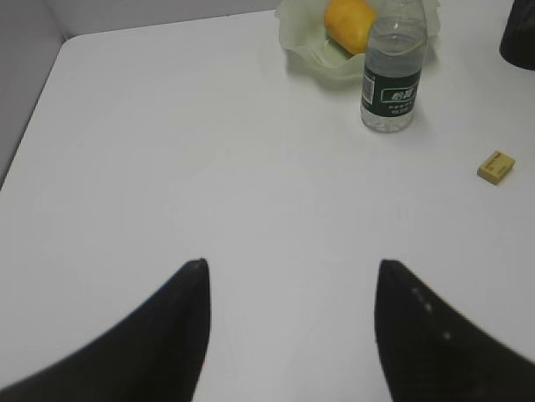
### If a cover slid in from the right edge of the image, would the bottle at (x=396, y=49) be hidden after or before the yellow eraser?
after

### Which would be the incorrect pick if the instruction was 'take the one on the left in this view', the bottle at (x=396, y=49) or the yellow eraser?
the yellow eraser

